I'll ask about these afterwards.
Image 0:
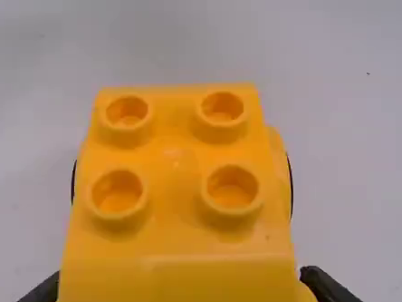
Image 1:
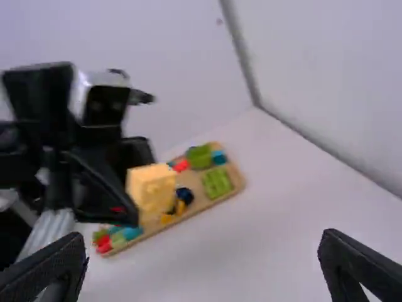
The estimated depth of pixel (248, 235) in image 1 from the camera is 45.2 centimetres.
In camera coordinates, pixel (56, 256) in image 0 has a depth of 10.7 centimetres.
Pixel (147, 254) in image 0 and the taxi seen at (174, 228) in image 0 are 0.5 centimetres apart.
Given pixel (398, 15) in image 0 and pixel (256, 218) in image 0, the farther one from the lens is pixel (398, 15) in image 0.
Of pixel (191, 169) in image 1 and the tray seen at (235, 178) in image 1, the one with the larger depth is pixel (191, 169) in image 1.
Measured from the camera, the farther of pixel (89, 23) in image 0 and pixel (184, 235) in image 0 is pixel (89, 23) in image 0.
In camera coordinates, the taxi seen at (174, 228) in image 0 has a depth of 5.3 centimetres.
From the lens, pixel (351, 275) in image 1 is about 7.6 centimetres away.
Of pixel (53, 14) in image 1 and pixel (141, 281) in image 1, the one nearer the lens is pixel (141, 281) in image 1.
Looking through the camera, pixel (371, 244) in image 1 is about 35.7 centimetres away.
